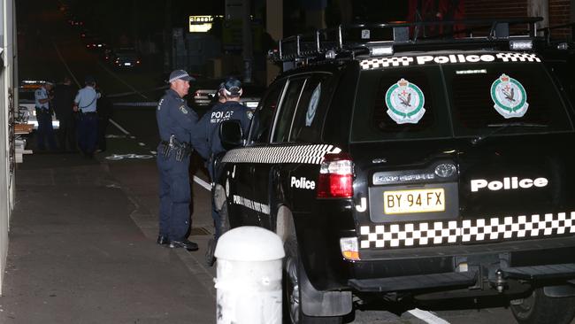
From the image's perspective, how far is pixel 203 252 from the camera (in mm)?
11203

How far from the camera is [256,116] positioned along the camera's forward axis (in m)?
8.83

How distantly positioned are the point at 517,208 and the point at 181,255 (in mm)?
5009

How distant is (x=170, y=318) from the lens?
833 cm

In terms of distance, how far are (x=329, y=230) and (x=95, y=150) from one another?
50.0 feet

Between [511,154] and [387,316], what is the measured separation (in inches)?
86.6

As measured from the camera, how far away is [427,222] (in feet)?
21.6

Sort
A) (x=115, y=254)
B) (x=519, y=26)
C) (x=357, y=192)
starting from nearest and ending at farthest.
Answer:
1. (x=357, y=192)
2. (x=115, y=254)
3. (x=519, y=26)

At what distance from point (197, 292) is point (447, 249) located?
127 inches

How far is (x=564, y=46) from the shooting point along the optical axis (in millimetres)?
7754

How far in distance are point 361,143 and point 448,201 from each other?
628 millimetres

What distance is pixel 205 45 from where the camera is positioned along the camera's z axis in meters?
71.8

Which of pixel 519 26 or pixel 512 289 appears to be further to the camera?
pixel 519 26

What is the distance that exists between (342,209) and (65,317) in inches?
111

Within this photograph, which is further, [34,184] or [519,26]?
[519,26]

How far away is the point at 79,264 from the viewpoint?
10445 millimetres

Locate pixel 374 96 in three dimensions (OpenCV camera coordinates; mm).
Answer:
(540, -403, 6777)

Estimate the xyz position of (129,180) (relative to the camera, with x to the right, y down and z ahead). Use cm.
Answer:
(-259, 30, 1794)

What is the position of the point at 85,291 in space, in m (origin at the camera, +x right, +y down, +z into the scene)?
(-1.71, 1.10, 9.24)

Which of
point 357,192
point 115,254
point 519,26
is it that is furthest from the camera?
point 519,26

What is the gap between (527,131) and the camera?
689 centimetres

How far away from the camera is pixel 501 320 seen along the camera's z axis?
823 centimetres
